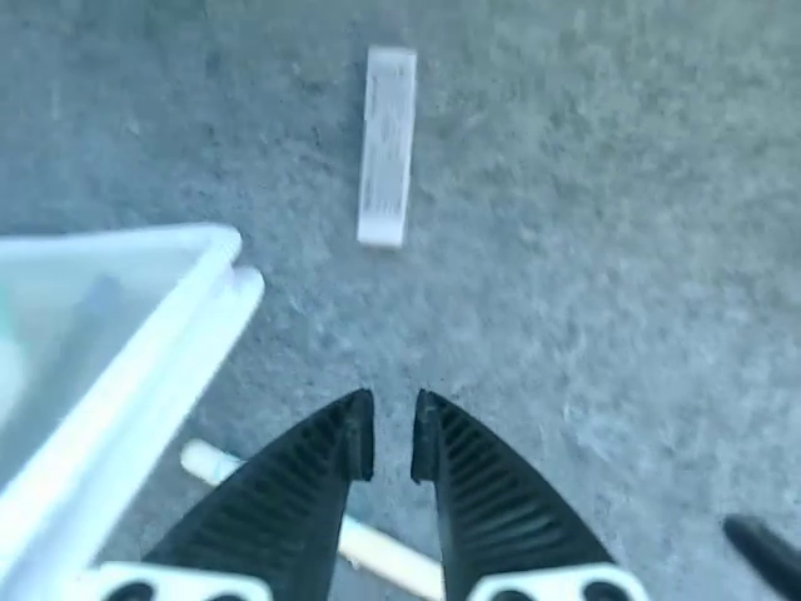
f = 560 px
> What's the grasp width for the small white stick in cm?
1.7 centimetres
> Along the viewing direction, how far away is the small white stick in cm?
19.9 centimetres
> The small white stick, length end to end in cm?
6.7 centimetres
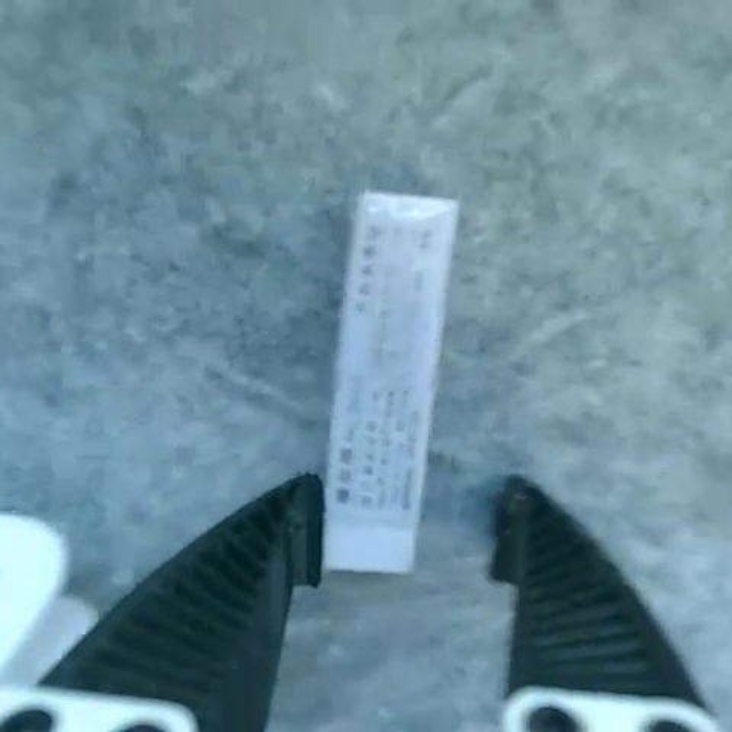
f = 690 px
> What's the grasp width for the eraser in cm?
1.8 centimetres
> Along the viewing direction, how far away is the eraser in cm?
12.2 centimetres
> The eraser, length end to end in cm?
6.8 centimetres
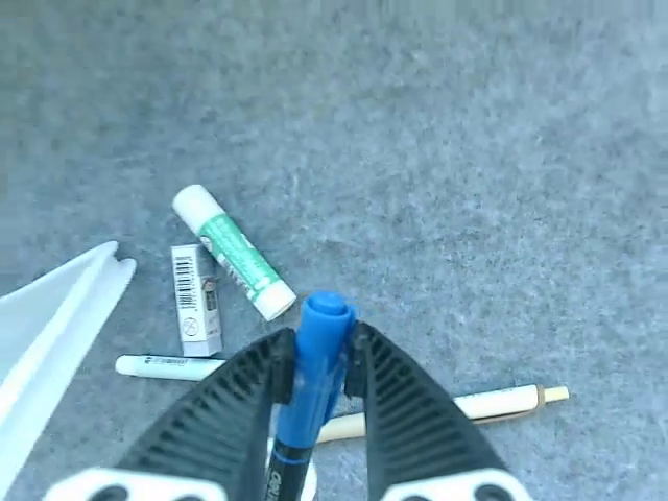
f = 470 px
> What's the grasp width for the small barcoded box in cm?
2.1 centimetres
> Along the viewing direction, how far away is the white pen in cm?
26.8 centimetres
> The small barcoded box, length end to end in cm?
6.0 centimetres
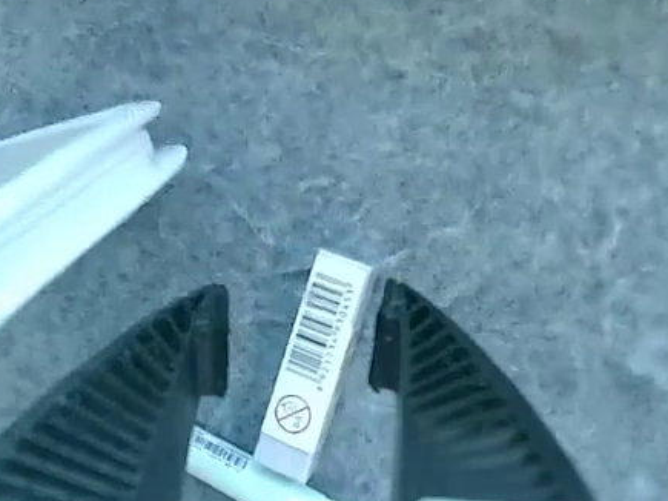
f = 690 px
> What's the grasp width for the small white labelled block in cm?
1.6 centimetres
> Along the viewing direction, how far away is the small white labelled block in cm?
18.3 centimetres
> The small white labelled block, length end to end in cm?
5.9 centimetres
